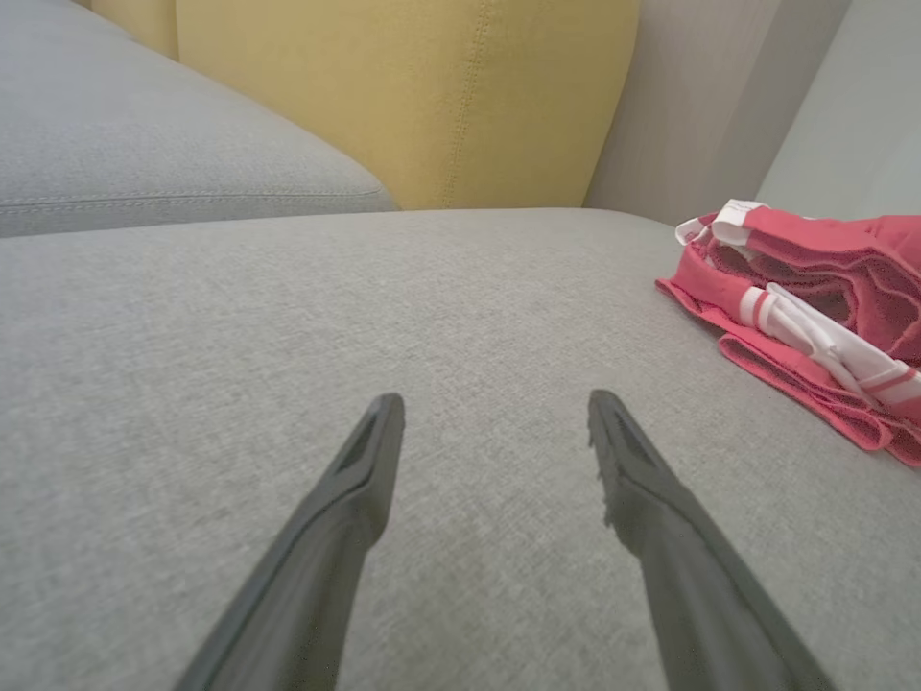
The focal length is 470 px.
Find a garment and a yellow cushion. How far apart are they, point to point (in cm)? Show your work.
Garment: at (843, 327), depth ≈ 21.3 cm
Yellow cushion: at (460, 89), depth ≈ 52.3 cm
Gap in the image plane ≈ 35.5 cm
Depth gap = 52.3 − 21.3 = 31.0 cm
Total distance = √(gap in the image plane² + depth gap²) = √(35.5² + 31.0²) = 47.1 cm
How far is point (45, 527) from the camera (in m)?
0.093
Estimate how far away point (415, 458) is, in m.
0.133
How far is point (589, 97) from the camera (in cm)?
62.0
